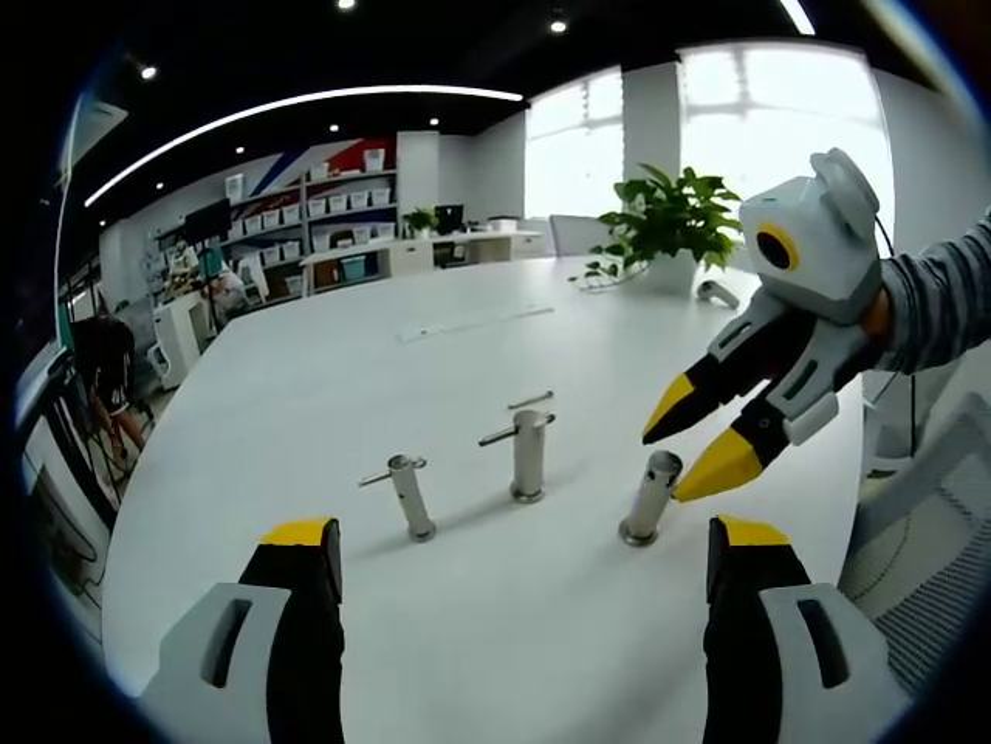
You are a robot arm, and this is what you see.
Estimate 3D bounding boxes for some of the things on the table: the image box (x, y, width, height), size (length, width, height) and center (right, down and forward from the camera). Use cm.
metal cylinder: [619, 450, 64, 97]; [1.9, 1.8, 6.6]; [8.8, 7.7, 16.2] cm
metal cylinder: [387, 454, 48, 88]; [1.3, 1.2, 6.3]; [-4.9, 7.7, 17.5] cm

